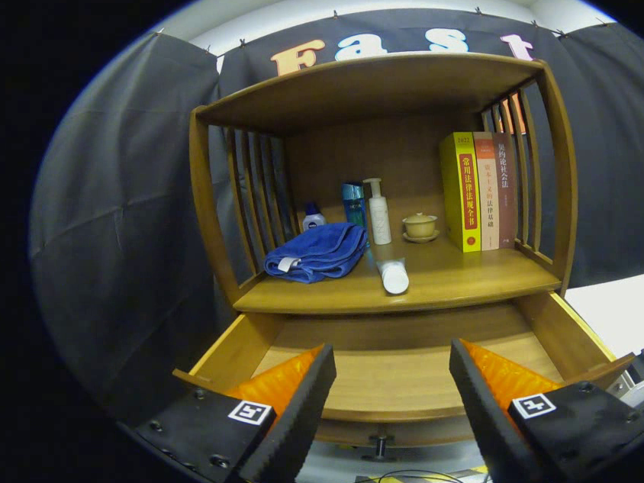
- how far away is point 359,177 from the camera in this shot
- Around 610 millimetres.
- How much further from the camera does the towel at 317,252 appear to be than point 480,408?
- by 403 millimetres
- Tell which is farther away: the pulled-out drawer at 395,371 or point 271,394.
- I'd go with the pulled-out drawer at 395,371.
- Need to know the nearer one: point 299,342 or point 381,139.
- That's point 299,342.
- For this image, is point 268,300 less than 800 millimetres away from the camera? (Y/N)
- Y
